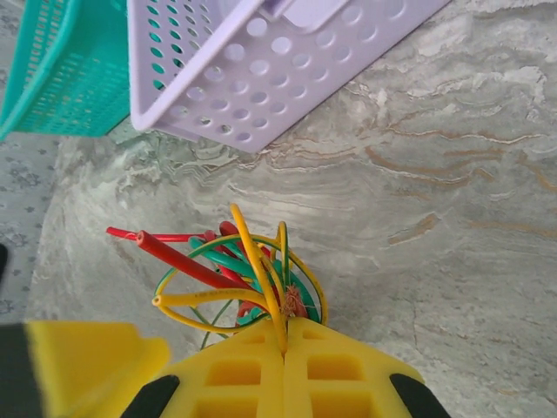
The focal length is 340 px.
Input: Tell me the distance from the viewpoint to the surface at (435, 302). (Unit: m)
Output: 0.138 m from the camera.
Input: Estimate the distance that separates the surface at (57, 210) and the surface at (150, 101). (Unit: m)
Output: About 0.461 m, straight-line.
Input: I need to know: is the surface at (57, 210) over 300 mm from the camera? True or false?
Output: true
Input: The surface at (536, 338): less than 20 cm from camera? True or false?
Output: true
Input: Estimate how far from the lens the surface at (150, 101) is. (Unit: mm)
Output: Maybe 186 mm.
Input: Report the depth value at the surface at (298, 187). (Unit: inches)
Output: Somewhere near 7.9 in.
